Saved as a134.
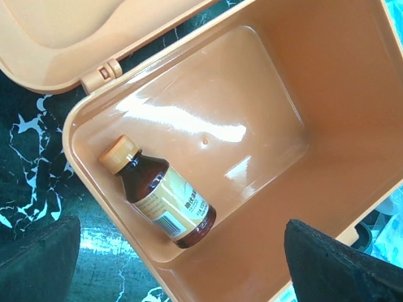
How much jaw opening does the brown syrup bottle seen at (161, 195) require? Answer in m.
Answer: I'd estimate 0.041 m.
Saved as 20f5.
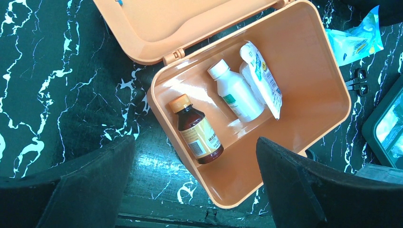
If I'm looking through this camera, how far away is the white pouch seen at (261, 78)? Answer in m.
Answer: Maybe 0.286 m.
